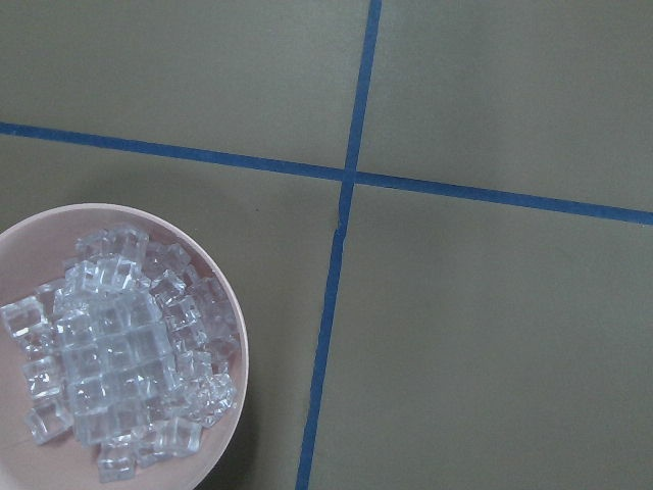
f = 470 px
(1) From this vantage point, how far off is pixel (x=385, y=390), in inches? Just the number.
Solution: 15.1
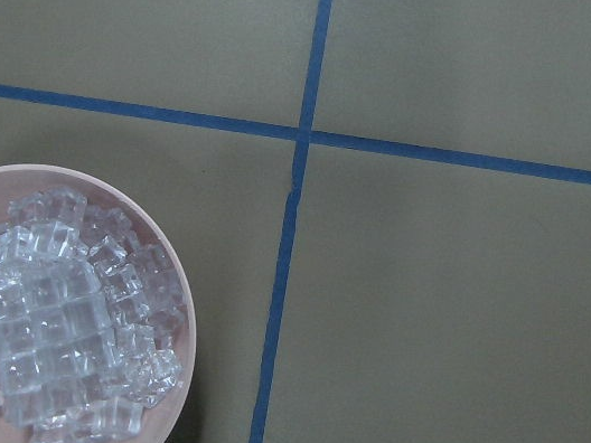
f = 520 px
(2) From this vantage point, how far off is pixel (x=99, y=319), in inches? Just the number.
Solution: 13.2
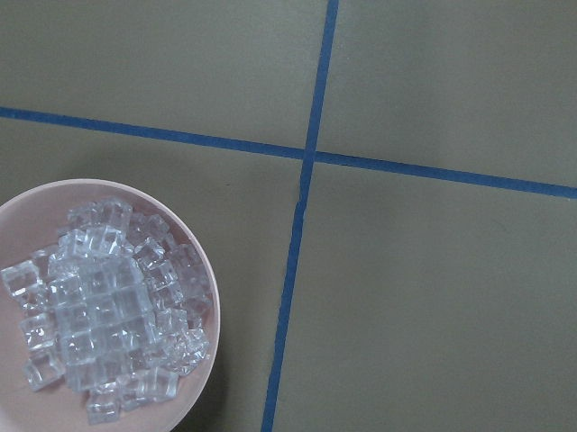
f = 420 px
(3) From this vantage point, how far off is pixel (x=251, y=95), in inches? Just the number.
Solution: 15.8
